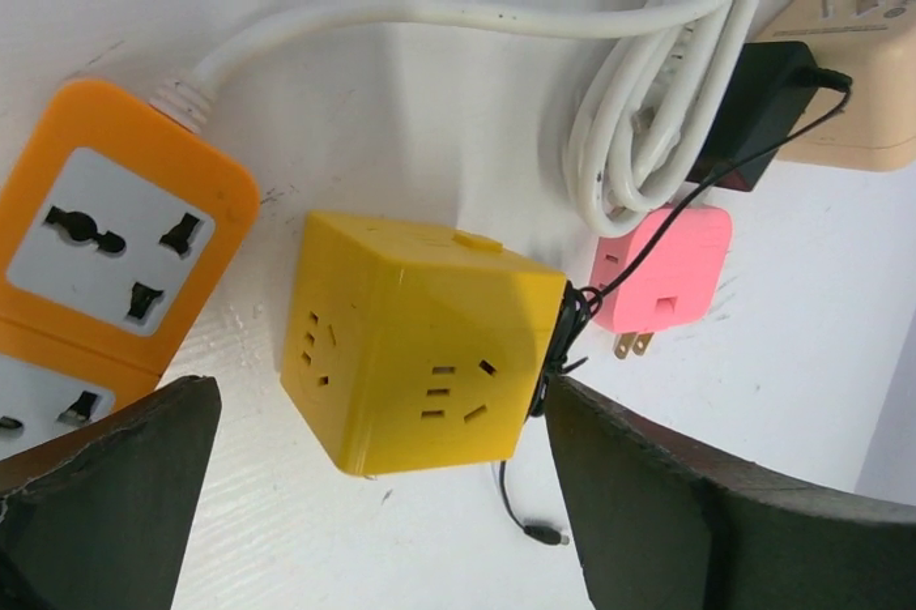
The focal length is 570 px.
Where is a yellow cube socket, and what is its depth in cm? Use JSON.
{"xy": [425, 307], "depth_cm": 13.2}
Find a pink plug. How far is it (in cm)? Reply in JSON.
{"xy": [660, 301], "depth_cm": 24.6}
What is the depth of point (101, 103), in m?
0.114
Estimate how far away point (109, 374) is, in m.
0.133
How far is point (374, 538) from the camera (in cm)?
24.2
